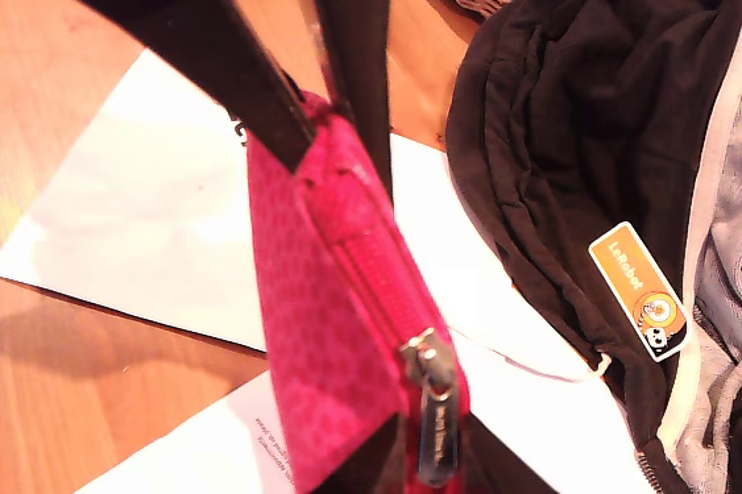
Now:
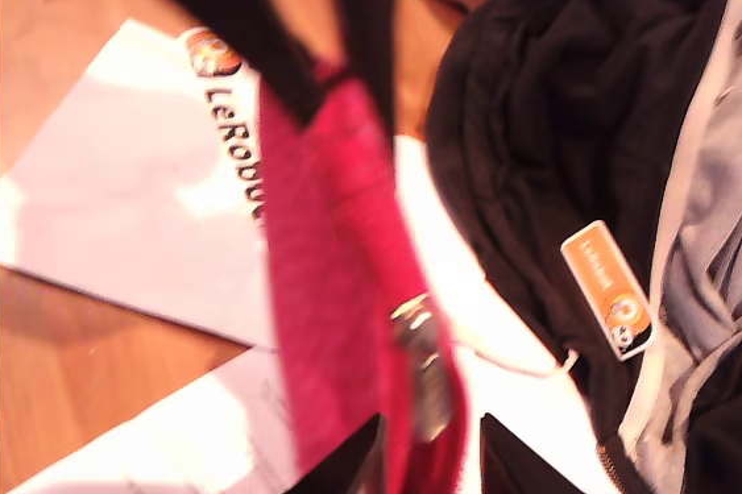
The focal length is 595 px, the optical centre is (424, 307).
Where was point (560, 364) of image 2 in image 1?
[593, 368]
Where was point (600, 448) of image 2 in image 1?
[639, 453]
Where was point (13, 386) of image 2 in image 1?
[50, 405]
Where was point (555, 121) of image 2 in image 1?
[577, 124]
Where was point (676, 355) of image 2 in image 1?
[713, 355]
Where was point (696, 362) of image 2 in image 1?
[734, 362]
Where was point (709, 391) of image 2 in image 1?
out of view
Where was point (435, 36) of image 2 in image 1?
[452, 45]
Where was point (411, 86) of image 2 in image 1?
[430, 96]
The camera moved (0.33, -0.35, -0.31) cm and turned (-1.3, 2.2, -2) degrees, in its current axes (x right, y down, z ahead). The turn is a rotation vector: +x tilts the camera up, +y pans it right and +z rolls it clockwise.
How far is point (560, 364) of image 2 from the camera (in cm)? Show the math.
In image 1: (593, 368)
Lens distortion: small
With the camera's turn undone = (593, 368) rotated by (1.3, -2.2, 2) degrees = (566, 359)
Shift in x = 566 − 560 = 6 px, too small to triangulate
Estimated depth ≈ 40.8 cm
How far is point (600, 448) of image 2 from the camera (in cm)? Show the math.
In image 1: (639, 453)
Lens distortion: small
With the camera's turn undone = (639, 453) rotated by (1.3, -2.2, 2) degrees = (608, 444)
Shift in x = 608 − 600 = 8 px, too small to triangulate
Estimated depth ≈ 39.0 cm
